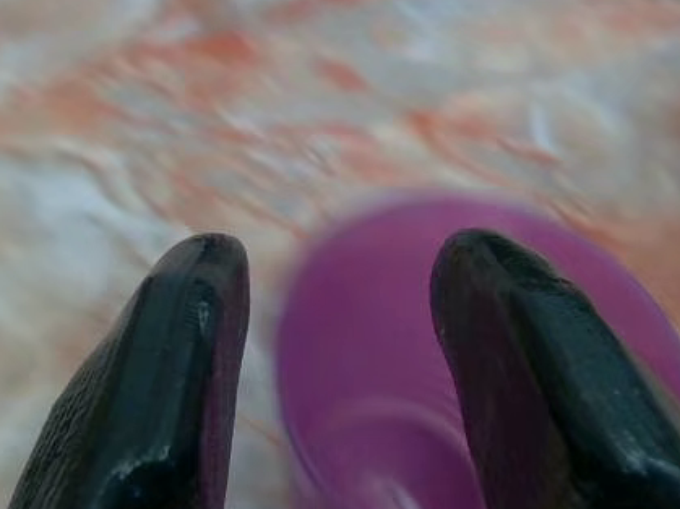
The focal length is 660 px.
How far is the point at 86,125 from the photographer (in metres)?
0.260

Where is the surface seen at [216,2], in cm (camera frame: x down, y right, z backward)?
(-12.9, -6.3, -32.7)

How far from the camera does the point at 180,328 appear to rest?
69 mm

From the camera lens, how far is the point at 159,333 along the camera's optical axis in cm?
6.8

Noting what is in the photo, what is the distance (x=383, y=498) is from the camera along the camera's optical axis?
18.4cm

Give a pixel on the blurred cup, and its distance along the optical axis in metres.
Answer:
(387, 474), 0.187 metres

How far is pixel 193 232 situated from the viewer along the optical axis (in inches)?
9.16

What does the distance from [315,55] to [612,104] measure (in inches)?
5.52

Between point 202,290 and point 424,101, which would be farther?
point 424,101

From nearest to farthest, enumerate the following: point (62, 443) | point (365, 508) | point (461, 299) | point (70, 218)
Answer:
point (62, 443)
point (461, 299)
point (365, 508)
point (70, 218)

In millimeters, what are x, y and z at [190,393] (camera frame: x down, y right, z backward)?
(13, -14, -63)

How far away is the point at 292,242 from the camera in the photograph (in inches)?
9.27

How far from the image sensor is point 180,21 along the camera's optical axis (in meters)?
0.312

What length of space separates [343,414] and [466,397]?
0.105 metres

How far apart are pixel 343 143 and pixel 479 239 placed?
0.601 ft

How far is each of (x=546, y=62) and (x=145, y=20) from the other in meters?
0.198

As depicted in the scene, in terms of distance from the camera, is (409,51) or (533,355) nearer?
(533,355)

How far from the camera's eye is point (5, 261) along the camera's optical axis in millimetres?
215
